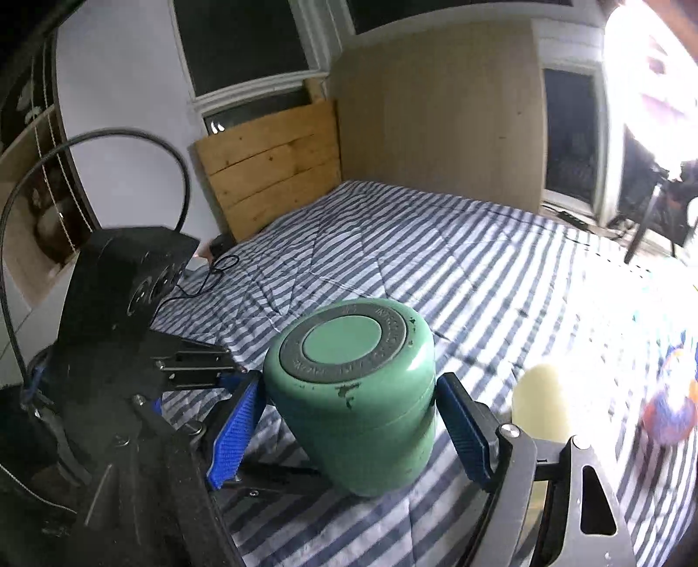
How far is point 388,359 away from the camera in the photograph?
95mm

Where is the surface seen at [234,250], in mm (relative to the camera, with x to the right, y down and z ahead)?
(-251, -113, 541)

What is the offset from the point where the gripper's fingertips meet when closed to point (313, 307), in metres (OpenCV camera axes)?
(-0.047, -0.031, 0.201)

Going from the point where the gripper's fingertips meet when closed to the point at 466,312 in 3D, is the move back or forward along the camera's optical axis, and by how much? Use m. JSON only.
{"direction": "forward", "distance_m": 0.139}

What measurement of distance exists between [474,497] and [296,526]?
12.9 centimetres

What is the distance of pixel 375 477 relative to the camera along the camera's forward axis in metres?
0.112

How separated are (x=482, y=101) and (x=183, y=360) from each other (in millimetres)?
578

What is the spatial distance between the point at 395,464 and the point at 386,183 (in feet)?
2.134

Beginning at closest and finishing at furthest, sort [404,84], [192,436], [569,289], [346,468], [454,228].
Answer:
[192,436] < [346,468] < [569,289] < [454,228] < [404,84]

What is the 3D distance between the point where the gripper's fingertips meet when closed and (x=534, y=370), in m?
0.123

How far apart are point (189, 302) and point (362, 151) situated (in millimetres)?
561

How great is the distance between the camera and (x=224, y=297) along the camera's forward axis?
1.324ft

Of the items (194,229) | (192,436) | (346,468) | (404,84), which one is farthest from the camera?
(194,229)

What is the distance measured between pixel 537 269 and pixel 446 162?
12.57 inches

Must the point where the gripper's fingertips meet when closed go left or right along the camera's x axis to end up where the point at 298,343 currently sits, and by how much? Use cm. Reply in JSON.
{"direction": "left", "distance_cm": 2.4}

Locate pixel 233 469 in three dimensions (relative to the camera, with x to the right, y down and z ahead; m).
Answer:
(-0.041, 0.059, 0.075)

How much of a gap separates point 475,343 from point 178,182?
65.8 centimetres

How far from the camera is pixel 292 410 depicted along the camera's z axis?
95 millimetres

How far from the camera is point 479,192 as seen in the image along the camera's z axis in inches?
18.08

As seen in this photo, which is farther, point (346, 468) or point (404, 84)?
point (404, 84)

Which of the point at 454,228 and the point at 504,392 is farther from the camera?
the point at 454,228

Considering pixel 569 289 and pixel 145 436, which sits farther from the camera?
pixel 569 289

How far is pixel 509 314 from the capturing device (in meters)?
0.251

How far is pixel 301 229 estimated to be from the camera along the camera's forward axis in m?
0.533

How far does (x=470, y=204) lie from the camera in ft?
1.493

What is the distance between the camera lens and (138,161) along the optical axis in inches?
15.59

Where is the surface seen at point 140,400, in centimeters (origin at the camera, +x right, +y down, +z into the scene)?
(-9.0, 4.2, 8.4)
